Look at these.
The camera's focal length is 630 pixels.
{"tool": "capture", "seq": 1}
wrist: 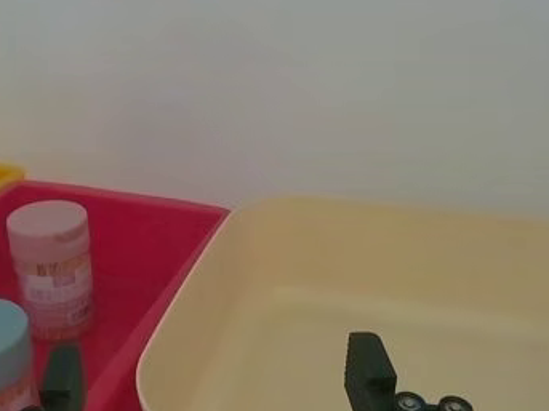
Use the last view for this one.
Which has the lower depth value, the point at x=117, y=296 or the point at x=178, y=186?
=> Looks like the point at x=117, y=296.
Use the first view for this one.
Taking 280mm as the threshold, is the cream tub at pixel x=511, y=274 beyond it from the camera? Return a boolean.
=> True
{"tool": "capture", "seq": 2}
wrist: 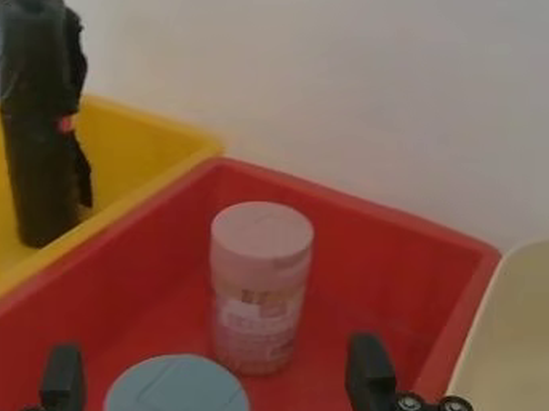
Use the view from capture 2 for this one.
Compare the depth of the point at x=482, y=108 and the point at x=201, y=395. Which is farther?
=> That would be the point at x=482, y=108.
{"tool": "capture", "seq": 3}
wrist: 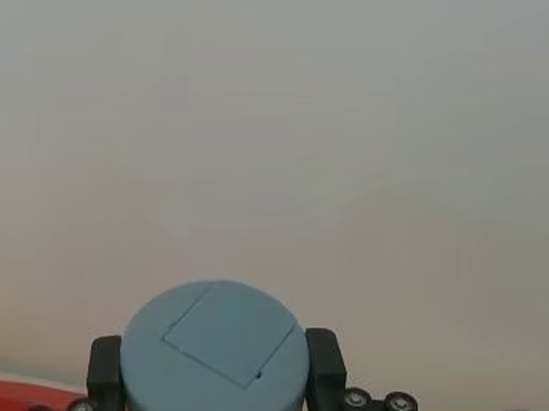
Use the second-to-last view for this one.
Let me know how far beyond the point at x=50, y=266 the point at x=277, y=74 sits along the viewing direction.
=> It's 181mm deeper.
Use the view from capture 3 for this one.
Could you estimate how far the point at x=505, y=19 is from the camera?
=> I'd estimate 313mm.
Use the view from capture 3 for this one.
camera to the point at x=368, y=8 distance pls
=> Looks like 321mm.
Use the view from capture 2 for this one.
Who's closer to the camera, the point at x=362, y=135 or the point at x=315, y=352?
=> Pretty sure it's the point at x=315, y=352.
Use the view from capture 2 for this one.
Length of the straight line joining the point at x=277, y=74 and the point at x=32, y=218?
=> My estimate is 203mm.
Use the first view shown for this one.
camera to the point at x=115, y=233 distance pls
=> Around 447mm.
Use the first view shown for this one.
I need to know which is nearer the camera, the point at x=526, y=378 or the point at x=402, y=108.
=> Should be the point at x=526, y=378.
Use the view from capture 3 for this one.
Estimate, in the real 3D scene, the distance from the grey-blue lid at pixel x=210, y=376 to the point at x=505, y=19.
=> Best guess: 239mm.
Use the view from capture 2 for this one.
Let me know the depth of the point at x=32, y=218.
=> It's 393mm away.
